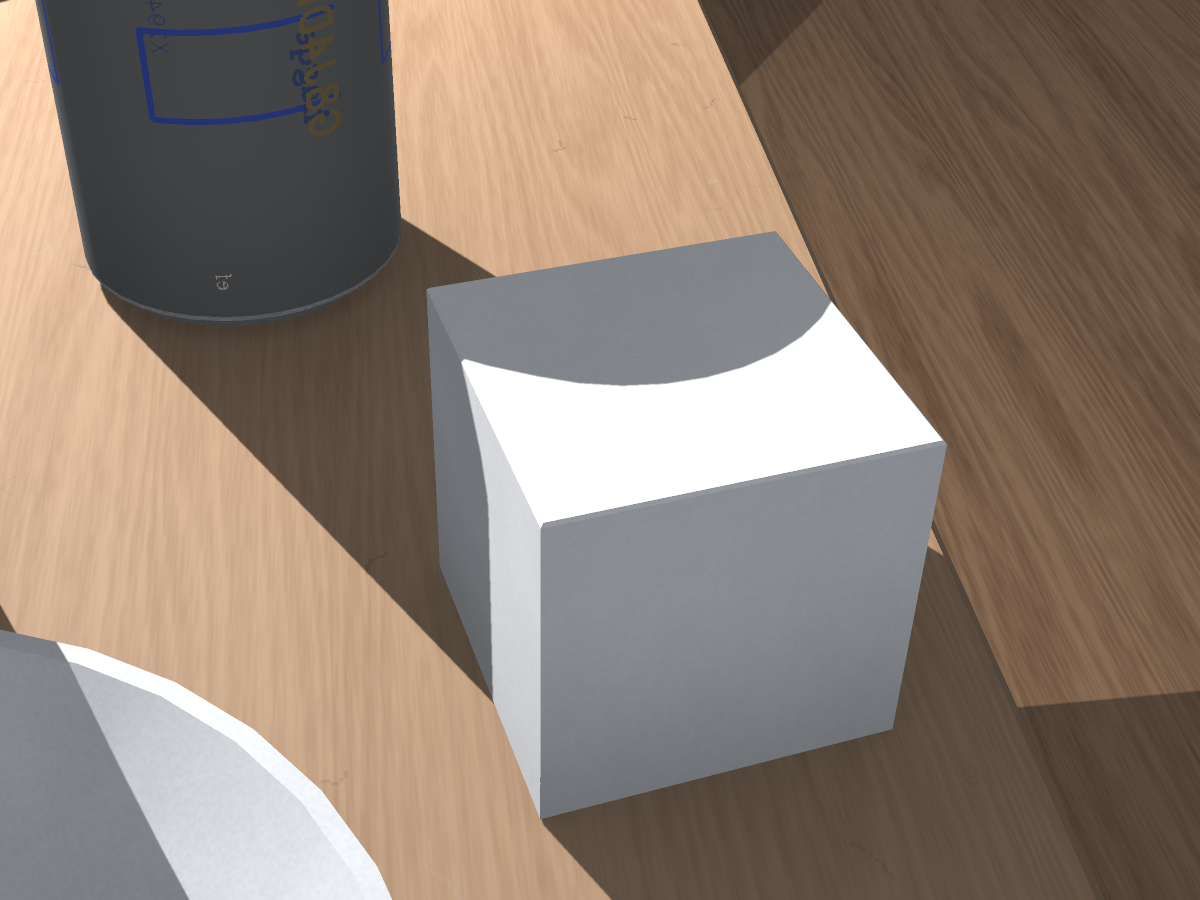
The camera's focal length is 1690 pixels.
What's the distance between the point at x=611, y=642 and the block at x=675, y=514? (in cm) Reply in plain English.
Looks like 2.2 cm.
Between the point at x=620, y=770 and the point at x=861, y=425, how far is it? (in cm) Reply in plain English.
I get 6.1 cm.
In this picture, how far from the camera is the point at x=874, y=348? (in cm) Reply in plain English.
Maybe 199.4 cm.
Does the block at x=675, y=514 lie beyond 43 cm of the camera? Yes or no?
No.
What distance is the point at x=611, y=642 from the camera at? (in cm) Reply in plain English.
The point at x=611, y=642 sits about 22.6 cm away.
